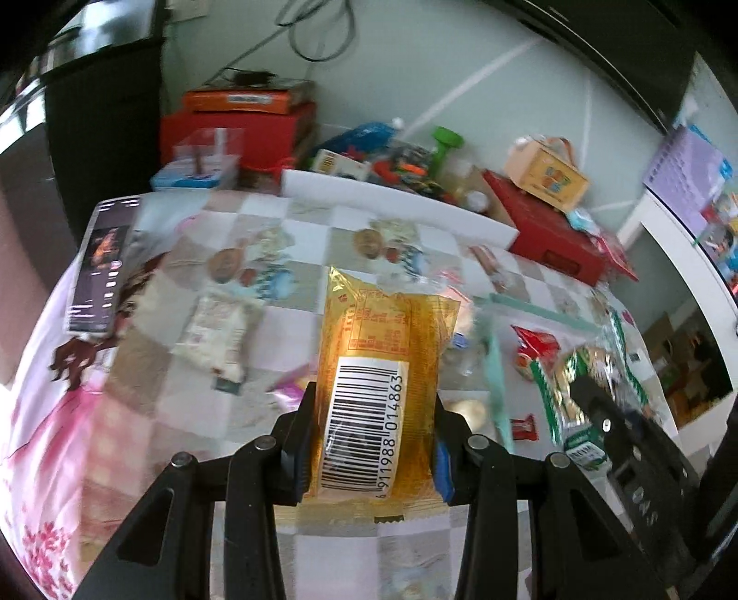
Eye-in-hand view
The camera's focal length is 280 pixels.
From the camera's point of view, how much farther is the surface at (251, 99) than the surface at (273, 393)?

Approximately 5.9 inches

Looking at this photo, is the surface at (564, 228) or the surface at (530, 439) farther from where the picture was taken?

The surface at (564, 228)

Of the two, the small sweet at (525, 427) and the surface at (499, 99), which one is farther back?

The surface at (499, 99)

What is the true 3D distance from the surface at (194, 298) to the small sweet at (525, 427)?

Approximately 13.6 inches

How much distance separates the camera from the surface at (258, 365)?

Approximately 8.9 inches

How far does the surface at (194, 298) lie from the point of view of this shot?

Approximately 9.5 inches

